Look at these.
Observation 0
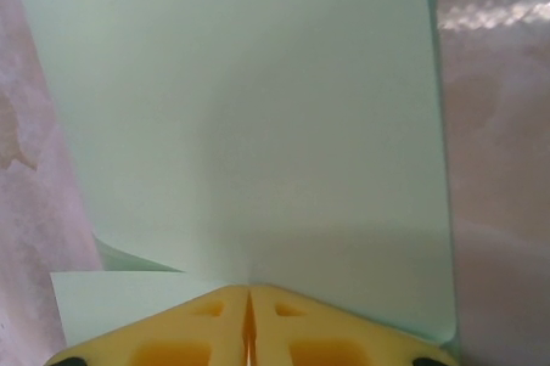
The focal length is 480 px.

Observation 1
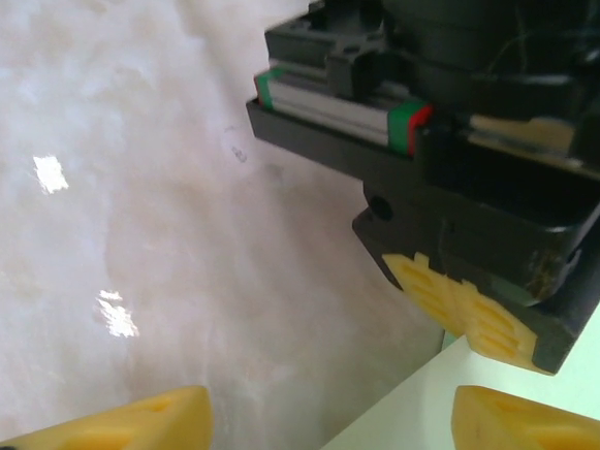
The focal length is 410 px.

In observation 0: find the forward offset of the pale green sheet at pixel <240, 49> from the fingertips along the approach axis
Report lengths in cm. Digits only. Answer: 0.8
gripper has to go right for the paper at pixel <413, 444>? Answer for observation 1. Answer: Yes
